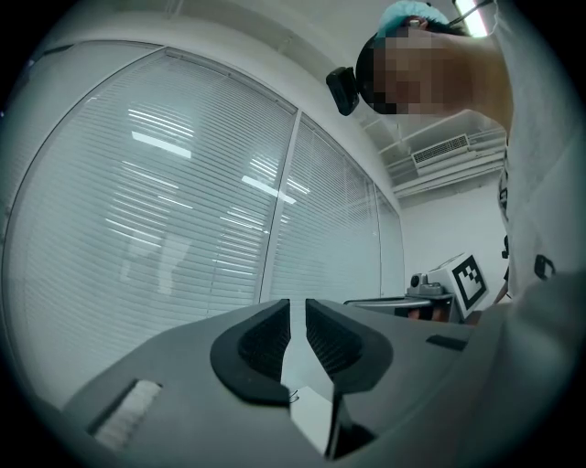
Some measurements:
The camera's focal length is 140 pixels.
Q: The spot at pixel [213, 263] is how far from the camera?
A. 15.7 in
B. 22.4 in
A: A
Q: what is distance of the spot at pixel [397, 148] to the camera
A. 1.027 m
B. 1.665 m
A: B
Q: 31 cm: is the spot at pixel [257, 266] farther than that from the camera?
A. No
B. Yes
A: B
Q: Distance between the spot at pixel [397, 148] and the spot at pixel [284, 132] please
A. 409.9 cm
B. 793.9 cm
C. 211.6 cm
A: C
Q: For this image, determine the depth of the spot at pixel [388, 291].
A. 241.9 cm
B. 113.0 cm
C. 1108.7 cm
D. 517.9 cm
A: B
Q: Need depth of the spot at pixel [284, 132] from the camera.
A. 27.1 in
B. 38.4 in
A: A
